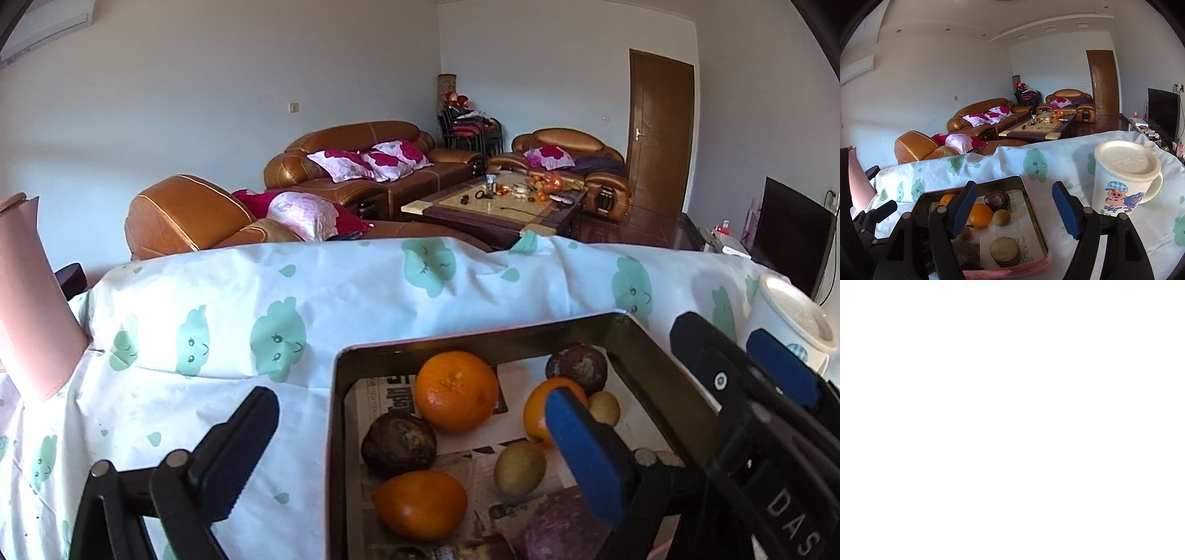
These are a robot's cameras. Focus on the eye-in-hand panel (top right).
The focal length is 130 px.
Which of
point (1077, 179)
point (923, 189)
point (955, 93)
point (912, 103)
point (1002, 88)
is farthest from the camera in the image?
point (1002, 88)

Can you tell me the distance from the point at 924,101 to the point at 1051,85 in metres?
3.558

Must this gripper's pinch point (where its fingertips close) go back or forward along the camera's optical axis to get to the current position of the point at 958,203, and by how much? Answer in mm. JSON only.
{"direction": "back", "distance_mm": 50}

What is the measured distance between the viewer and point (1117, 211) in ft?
0.366

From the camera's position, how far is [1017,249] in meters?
0.112

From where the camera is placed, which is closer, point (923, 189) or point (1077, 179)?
point (1077, 179)

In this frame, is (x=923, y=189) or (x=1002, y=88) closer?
(x=923, y=189)

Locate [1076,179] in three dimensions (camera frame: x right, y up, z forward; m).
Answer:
(0.113, -0.056, 0.217)

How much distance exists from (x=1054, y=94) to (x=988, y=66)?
82.18 inches

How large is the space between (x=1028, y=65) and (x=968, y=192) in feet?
15.387

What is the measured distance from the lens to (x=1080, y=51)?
9.155 ft

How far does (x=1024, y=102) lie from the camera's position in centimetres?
391.5

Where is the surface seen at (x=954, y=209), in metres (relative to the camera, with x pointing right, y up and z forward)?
(-0.039, -0.039, 0.073)

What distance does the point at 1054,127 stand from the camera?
155.9 centimetres

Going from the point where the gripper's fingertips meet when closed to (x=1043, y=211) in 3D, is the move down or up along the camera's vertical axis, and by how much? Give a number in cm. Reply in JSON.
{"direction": "down", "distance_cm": 6.2}

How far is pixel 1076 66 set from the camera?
309.5 centimetres

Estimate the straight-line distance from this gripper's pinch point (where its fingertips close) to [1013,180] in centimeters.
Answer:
9.6

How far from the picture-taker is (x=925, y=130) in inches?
82.09

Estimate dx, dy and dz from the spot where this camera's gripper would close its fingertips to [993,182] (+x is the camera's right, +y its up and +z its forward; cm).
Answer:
(-3.6, -2.1, 9.0)

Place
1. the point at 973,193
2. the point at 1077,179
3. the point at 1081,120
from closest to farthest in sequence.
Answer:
the point at 973,193 < the point at 1077,179 < the point at 1081,120

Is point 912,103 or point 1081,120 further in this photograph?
point 1081,120

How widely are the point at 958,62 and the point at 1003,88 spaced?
172.4 cm

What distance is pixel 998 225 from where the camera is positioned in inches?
6.50

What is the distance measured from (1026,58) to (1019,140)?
3.676m

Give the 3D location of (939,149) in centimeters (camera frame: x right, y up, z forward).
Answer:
(-68.0, -0.7, 107.8)

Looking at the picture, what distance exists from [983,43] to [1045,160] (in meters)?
4.191

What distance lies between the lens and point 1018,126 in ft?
6.179
